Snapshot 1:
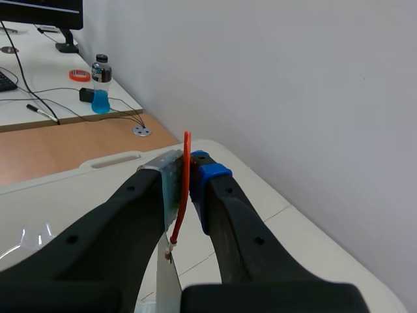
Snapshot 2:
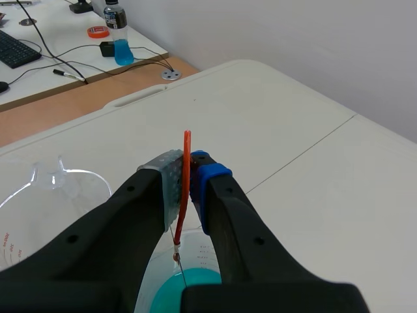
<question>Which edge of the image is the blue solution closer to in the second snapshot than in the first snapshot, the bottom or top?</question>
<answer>top</answer>
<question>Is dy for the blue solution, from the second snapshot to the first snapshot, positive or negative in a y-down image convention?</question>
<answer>positive</answer>
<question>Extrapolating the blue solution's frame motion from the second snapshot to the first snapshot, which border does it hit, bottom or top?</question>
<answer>bottom</answer>
